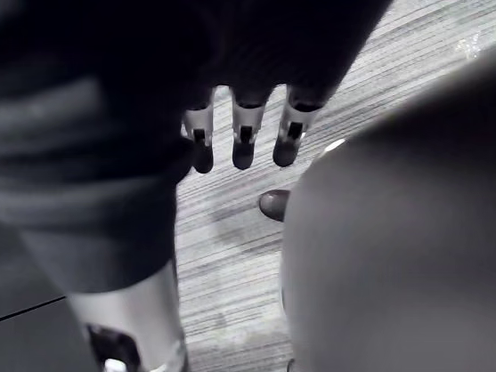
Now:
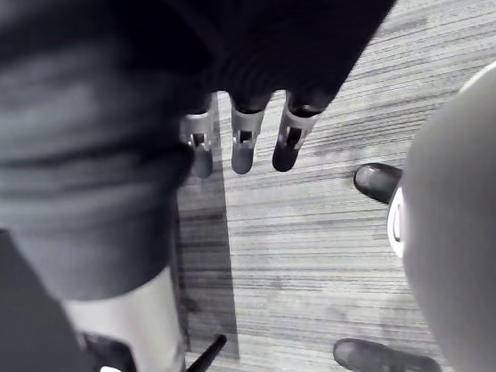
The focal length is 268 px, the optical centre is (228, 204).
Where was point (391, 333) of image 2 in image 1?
hidden
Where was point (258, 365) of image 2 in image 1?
out of view
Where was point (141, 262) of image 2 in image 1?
on the gripper
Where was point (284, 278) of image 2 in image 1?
[226, 313]
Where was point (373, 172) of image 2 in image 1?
[273, 198]
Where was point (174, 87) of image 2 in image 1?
on the gripper
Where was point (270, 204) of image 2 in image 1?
[197, 245]
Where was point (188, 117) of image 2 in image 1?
on the gripper
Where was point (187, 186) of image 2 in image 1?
hidden
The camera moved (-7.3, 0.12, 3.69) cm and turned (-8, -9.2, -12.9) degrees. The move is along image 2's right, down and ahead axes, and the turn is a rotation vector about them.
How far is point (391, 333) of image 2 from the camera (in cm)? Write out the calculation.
Same point in image 1: hidden, so can't triangulate
Depth by eye ≈ 51.4 cm
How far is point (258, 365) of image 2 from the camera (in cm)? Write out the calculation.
Same point in image 1: out of view, so can't triangulate
Depth by eye ≈ 63.7 cm
